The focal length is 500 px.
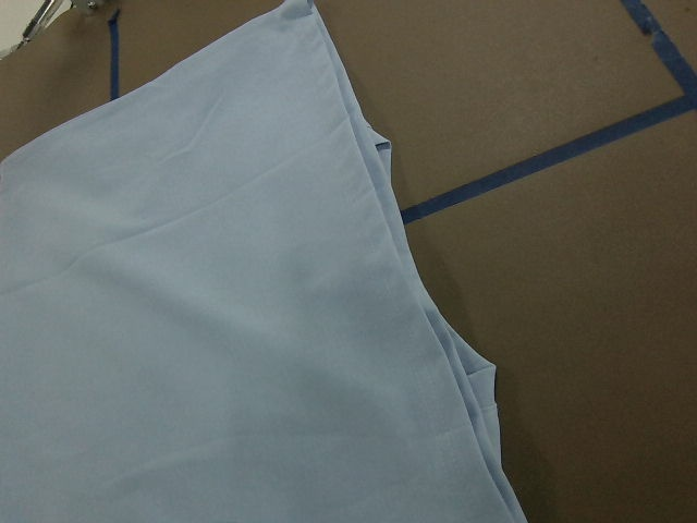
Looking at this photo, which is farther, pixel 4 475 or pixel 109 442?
pixel 4 475

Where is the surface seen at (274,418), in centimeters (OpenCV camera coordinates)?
(-4.4, 9.3, 29.3)

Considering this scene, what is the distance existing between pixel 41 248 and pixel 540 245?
399mm

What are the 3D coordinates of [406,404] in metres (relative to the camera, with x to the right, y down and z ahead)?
(0.030, 0.077, 0.267)

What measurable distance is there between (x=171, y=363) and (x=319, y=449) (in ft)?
0.403

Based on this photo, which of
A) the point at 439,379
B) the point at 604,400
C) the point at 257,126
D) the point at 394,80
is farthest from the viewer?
the point at 257,126

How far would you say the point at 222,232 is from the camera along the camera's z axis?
36.0 centimetres

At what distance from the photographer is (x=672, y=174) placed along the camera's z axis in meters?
0.260

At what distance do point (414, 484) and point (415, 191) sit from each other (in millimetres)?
168

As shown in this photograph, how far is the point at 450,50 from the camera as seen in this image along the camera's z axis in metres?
0.344

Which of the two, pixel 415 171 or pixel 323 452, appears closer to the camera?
pixel 323 452

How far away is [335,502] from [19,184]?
42.6cm

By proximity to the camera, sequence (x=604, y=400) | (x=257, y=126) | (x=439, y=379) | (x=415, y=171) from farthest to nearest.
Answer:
(x=257, y=126) → (x=415, y=171) → (x=439, y=379) → (x=604, y=400)

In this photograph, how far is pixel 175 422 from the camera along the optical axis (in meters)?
0.317

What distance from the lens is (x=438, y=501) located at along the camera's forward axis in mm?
245

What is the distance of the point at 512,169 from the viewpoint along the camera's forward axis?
0.969 ft

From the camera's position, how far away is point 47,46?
0.557 metres

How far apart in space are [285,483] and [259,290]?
118 mm

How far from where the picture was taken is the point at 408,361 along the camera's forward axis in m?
0.273

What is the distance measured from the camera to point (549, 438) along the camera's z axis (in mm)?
239

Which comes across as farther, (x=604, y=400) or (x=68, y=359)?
(x=68, y=359)

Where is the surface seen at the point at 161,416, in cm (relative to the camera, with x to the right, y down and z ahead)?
(-12.1, 10.1, 32.3)

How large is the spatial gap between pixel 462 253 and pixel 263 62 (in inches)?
9.45
